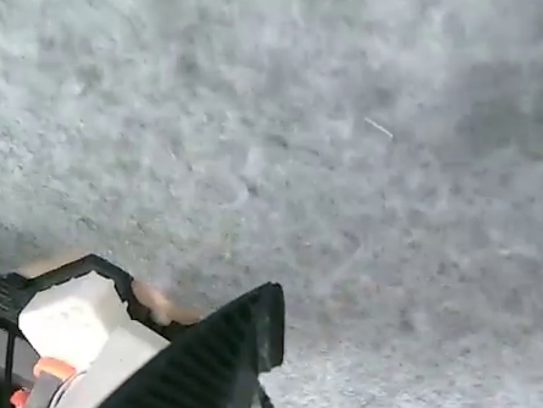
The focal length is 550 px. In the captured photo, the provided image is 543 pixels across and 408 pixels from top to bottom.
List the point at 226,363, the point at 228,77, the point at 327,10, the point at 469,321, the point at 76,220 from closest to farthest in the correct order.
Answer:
the point at 226,363, the point at 327,10, the point at 228,77, the point at 469,321, the point at 76,220

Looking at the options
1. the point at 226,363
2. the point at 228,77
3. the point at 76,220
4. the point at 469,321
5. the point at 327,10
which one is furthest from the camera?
the point at 76,220

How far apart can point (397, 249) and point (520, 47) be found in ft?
0.24

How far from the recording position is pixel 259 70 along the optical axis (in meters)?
0.14

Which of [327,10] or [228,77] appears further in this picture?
[228,77]

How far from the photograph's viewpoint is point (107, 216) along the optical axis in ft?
0.69

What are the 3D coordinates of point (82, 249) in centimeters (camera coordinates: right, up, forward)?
(-7.6, -1.9, 23.1)

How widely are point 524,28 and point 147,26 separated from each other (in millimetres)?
93

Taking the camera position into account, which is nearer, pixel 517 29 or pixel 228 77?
pixel 517 29

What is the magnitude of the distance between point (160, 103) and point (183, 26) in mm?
27

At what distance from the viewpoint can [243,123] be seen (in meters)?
0.16

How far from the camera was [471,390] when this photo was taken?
0.20 m

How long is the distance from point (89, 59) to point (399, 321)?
13.0 centimetres

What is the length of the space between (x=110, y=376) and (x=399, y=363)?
0.11 metres

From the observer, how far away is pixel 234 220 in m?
0.19

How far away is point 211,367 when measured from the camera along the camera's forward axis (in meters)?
0.10

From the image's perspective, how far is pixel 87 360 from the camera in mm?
256

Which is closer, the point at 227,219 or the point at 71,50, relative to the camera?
the point at 71,50

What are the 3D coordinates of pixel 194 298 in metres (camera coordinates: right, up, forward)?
(-0.031, -0.038, 0.225)

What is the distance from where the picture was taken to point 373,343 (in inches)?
8.10

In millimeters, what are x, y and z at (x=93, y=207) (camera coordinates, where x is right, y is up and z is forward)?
(-64, -1, 208)

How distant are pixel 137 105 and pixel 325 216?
0.212 feet

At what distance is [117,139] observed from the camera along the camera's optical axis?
18.0cm
